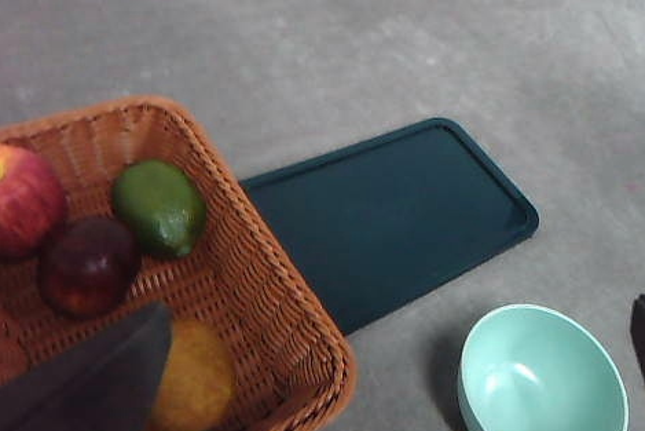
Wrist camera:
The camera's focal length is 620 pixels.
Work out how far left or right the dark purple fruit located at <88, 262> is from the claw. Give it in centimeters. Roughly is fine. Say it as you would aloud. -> twenty centimetres to the left
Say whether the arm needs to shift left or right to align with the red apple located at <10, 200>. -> left
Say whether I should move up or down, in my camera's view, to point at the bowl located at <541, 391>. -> down
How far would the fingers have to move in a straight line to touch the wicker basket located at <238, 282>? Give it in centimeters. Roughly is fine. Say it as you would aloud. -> thirty-five centimetres
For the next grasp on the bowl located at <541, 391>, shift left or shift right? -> right
